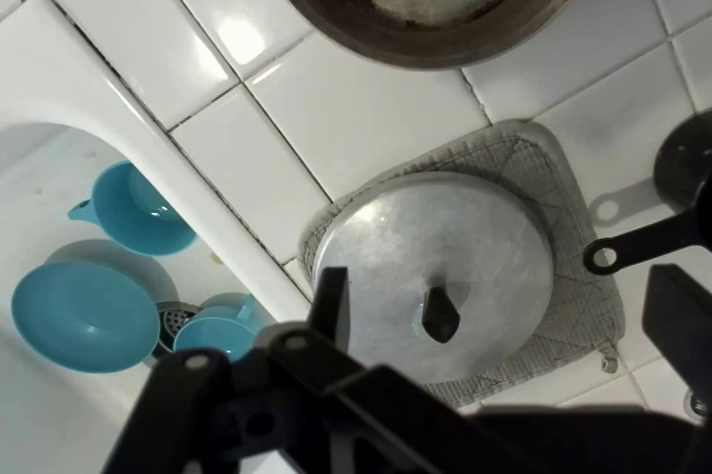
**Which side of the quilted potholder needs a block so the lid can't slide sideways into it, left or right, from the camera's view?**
Left

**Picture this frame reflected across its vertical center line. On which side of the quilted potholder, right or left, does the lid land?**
Right

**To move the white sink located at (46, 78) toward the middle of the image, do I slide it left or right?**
Right

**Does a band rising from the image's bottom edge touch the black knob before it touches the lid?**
Yes

